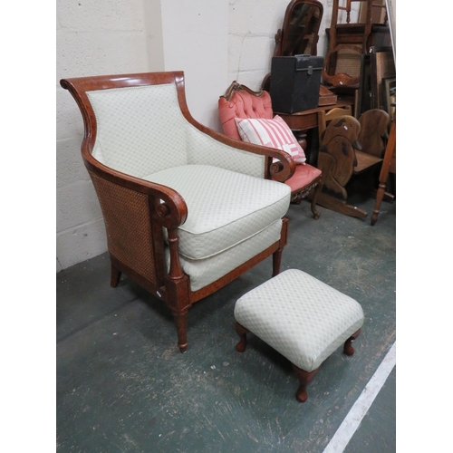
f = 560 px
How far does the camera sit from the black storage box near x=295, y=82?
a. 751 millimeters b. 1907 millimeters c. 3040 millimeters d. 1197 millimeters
c
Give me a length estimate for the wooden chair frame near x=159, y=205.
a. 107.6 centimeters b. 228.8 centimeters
a
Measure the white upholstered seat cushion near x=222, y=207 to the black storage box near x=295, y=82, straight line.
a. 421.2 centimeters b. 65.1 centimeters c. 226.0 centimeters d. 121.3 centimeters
d
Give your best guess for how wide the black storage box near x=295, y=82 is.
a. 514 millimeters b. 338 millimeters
b
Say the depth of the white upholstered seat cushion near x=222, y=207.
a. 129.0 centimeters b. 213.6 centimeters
b
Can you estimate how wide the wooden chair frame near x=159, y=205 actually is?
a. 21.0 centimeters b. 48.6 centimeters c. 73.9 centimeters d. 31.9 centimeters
c
